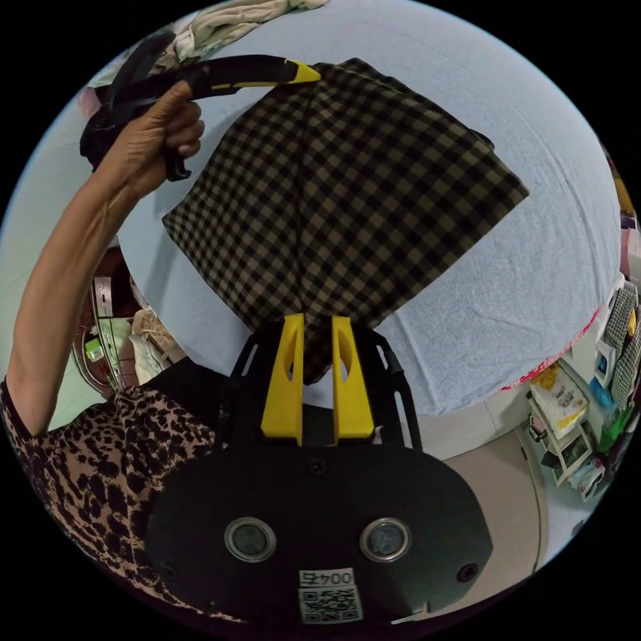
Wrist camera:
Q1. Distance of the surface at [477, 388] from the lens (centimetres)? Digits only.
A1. 18.0

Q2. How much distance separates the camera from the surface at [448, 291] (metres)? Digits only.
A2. 0.159

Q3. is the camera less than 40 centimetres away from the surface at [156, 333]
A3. No

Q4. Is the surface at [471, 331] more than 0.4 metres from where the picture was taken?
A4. No

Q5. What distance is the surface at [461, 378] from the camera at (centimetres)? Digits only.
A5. 18.5

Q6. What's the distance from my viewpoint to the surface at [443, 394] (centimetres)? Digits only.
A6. 19.9

